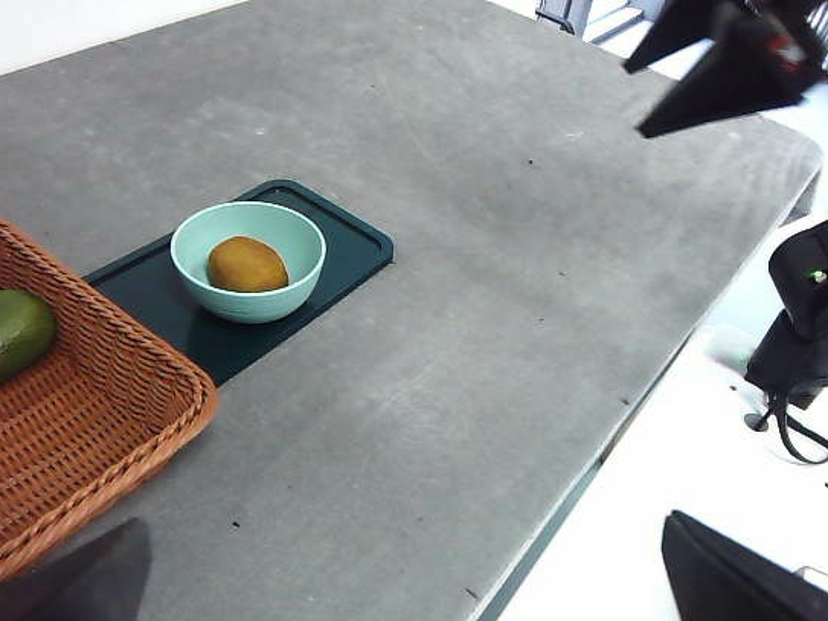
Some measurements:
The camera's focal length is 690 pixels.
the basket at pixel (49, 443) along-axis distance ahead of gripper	0.31 metres
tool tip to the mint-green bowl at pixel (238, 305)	0.44 metres
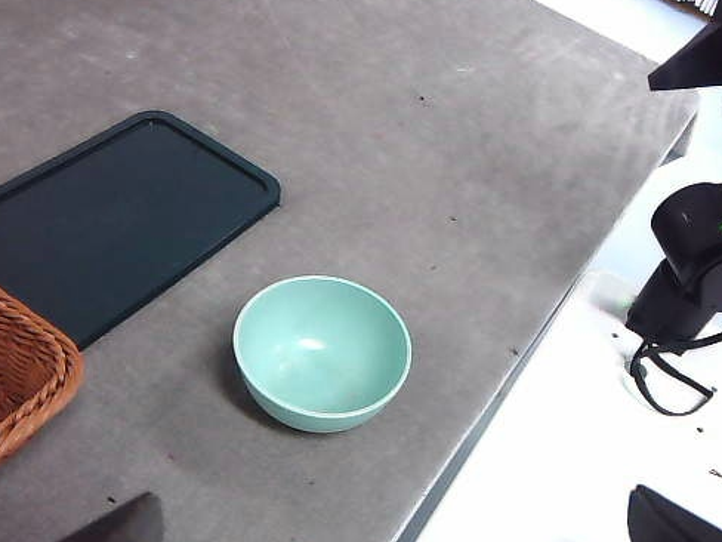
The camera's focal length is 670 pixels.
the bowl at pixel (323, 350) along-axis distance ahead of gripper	0.37 metres
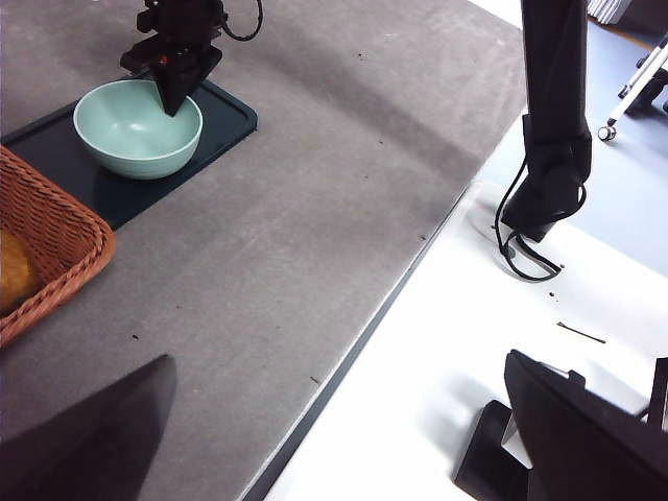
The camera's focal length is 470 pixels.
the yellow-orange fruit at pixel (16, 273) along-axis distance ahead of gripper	0.23 metres
